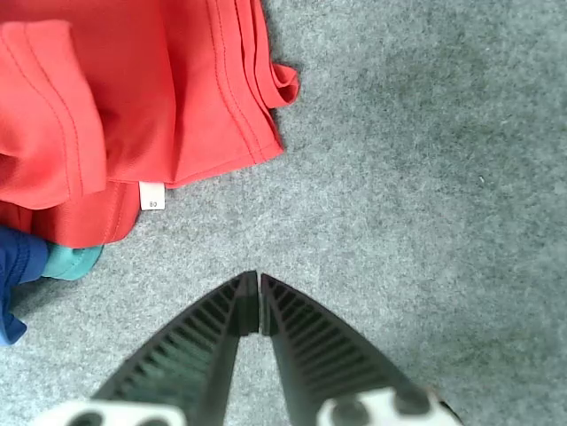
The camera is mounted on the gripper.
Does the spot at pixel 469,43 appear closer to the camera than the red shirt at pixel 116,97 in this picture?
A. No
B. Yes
A.
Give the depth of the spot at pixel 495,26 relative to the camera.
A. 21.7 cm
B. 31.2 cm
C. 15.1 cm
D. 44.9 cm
A.
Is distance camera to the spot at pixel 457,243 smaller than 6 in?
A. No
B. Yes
A.
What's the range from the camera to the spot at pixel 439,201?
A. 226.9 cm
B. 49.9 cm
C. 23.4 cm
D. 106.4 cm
C.
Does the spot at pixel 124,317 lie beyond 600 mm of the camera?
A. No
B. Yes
A.
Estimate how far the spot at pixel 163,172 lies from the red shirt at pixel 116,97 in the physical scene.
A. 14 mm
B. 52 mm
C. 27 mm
B.
